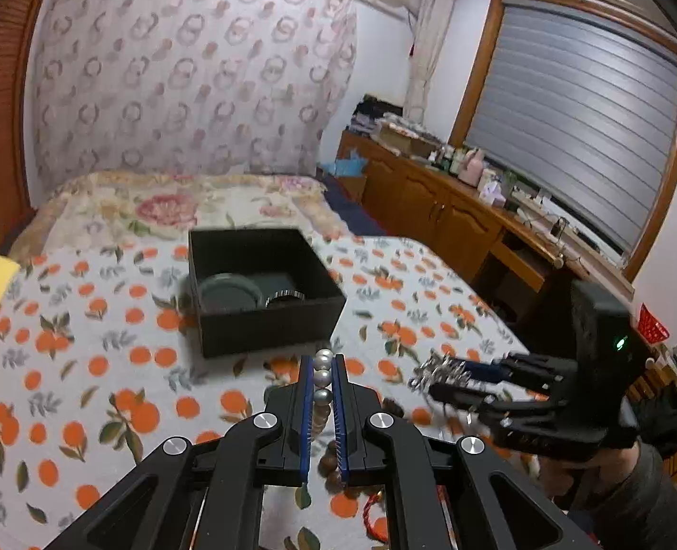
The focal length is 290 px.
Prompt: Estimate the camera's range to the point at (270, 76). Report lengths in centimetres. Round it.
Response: About 167 cm.

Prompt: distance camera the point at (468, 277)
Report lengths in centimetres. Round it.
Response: Depth: 146 cm.

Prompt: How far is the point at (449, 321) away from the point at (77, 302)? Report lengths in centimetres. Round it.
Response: Around 46 cm.

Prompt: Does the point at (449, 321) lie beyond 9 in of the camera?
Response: yep

